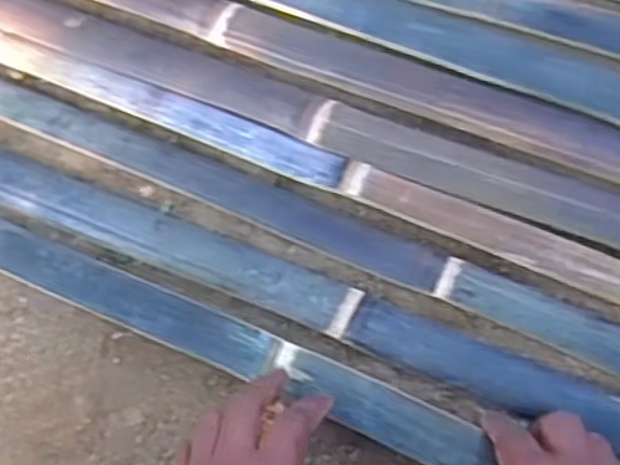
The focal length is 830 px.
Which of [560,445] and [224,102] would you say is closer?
[560,445]

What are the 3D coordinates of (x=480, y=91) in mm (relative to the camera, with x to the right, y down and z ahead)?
(134, -110, 655)

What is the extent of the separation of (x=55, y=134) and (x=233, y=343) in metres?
0.244

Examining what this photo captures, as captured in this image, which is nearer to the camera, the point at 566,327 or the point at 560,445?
the point at 560,445

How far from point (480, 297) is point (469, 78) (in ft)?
0.624

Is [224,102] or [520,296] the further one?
[224,102]

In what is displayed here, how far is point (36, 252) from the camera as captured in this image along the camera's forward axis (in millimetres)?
615

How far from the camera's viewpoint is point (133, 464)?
0.554 metres

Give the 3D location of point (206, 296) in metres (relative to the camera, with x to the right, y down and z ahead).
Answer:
(-0.076, 0.048, 0.615)

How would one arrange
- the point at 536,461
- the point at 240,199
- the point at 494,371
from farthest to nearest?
the point at 240,199
the point at 494,371
the point at 536,461

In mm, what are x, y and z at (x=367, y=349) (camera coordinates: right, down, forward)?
(40, 81, 572)

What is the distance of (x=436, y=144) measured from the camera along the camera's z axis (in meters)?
0.628

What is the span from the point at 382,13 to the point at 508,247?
0.234 meters

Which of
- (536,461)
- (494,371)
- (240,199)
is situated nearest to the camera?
(536,461)

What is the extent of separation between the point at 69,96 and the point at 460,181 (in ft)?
1.075

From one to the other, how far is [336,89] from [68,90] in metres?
0.220

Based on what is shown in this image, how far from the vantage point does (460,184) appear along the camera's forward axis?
609 millimetres

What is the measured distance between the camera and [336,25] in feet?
2.274

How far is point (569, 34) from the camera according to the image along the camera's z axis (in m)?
0.680

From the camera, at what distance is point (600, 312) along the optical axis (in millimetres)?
572

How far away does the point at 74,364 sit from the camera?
0.593 m

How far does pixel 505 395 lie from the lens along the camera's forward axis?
53.5 cm

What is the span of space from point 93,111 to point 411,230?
0.278 meters
